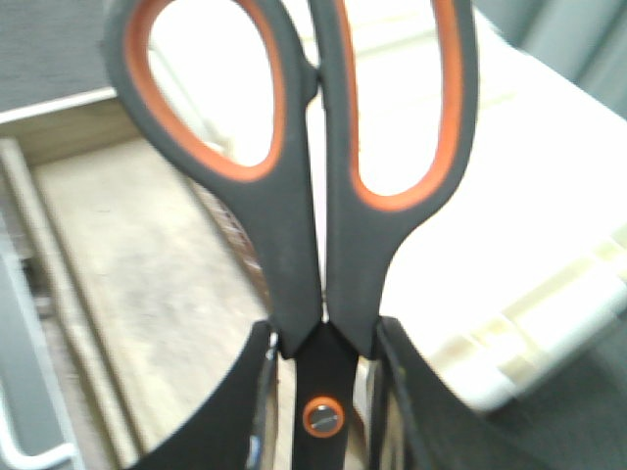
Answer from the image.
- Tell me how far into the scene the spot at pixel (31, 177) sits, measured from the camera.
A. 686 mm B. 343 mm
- B. 343 mm
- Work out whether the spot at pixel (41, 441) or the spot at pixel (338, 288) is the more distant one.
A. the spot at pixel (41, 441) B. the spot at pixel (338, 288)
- A. the spot at pixel (41, 441)
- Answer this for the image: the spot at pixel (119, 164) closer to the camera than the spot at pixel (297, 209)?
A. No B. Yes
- A. No
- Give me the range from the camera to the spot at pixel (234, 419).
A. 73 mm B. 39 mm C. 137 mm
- A. 73 mm
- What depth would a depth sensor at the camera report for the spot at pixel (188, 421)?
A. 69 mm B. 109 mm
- A. 69 mm
